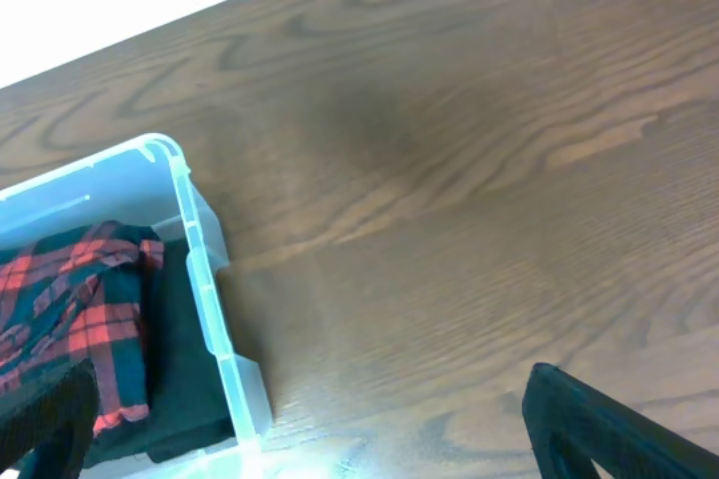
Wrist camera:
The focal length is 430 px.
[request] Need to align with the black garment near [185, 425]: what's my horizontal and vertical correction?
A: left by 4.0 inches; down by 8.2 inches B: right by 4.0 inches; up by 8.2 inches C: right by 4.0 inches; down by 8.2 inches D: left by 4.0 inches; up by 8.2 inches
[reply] A: left by 4.0 inches; down by 8.2 inches
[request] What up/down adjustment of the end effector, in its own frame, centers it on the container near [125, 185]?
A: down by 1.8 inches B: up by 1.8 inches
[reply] A: down by 1.8 inches
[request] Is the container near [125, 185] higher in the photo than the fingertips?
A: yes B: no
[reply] A: yes
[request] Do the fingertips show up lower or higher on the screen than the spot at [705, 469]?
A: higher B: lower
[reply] A: higher
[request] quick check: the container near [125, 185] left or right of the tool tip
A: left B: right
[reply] A: left
